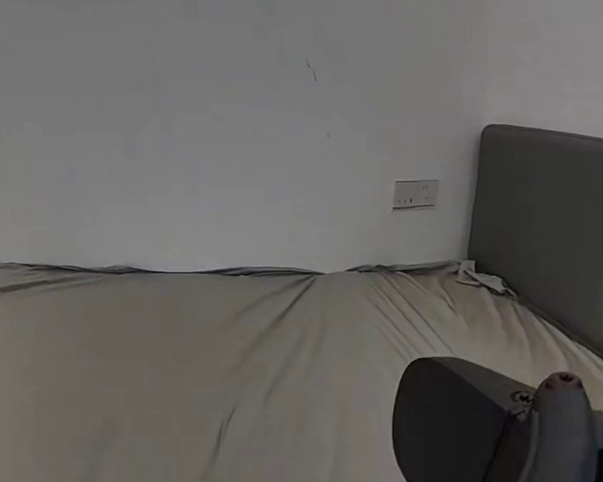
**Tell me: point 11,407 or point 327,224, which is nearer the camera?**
Point 11,407

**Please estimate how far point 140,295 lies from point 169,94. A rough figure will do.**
Roughly 0.6 m

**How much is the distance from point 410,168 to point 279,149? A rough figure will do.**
Roughly 0.5 m

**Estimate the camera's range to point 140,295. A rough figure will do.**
Roughly 1.1 m

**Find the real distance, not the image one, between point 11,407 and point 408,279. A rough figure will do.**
Roughly 1.2 m

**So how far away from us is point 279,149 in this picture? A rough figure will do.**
Roughly 1.2 m

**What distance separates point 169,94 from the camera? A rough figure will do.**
Roughly 1.1 m

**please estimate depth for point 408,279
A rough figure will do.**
Roughly 1.4 m

